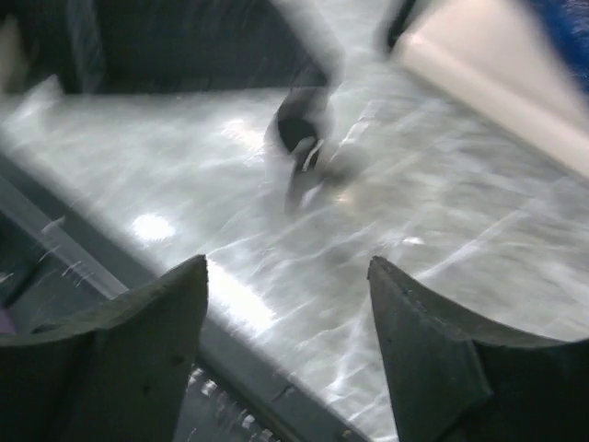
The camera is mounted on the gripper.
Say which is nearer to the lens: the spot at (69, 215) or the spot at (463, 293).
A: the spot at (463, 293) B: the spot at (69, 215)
A
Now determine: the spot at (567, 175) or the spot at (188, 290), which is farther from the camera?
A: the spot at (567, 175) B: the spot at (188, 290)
A
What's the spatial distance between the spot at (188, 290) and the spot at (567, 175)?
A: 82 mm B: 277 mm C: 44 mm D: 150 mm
B
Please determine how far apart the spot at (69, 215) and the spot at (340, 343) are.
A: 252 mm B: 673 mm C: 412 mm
A
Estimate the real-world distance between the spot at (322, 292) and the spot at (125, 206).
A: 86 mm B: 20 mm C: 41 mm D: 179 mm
D
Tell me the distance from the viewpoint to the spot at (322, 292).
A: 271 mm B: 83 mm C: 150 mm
A
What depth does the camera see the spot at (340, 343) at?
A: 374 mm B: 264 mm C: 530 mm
B
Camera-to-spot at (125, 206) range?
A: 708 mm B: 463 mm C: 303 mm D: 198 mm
C
